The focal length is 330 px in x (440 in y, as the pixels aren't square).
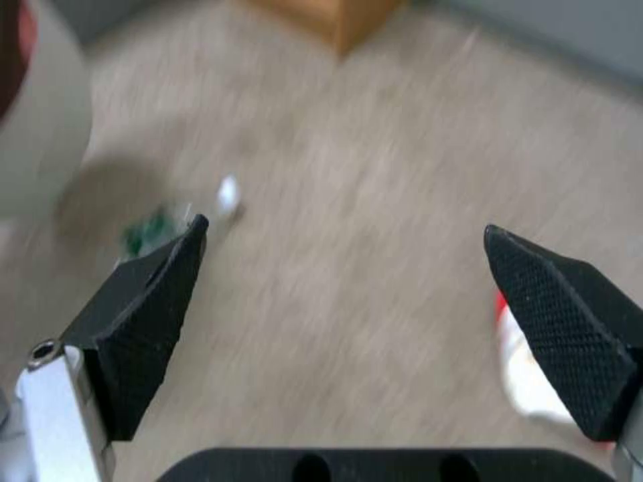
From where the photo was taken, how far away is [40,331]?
36.3 centimetres

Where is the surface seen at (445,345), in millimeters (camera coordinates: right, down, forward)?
(136, 88, 363)

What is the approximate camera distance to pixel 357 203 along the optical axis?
1.557 ft

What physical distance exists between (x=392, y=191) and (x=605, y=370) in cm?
42.4

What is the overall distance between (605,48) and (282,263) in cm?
70.2

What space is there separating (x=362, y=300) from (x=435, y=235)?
13.3 centimetres

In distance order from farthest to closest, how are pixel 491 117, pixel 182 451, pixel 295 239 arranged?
pixel 491 117, pixel 295 239, pixel 182 451

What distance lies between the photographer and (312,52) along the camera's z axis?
2.291ft

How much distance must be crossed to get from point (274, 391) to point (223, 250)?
0.16 m

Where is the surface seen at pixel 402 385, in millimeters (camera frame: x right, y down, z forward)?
(82, 113, 339)

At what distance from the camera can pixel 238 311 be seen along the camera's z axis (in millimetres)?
379

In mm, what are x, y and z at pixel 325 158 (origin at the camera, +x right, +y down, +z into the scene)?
(3, -100, 525)

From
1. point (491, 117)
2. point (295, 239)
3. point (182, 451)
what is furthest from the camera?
point (491, 117)

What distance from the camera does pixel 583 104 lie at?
0.63 meters

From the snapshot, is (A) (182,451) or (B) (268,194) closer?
(A) (182,451)

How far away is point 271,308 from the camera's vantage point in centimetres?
38.2

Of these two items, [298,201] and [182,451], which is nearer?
[182,451]

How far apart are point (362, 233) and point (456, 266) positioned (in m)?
0.13

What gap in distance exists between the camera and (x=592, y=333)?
76mm

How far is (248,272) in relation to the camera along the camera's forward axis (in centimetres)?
40.8

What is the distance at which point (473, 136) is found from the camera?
1.855 feet

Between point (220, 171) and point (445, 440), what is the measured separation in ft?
1.32

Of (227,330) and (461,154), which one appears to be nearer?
(227,330)
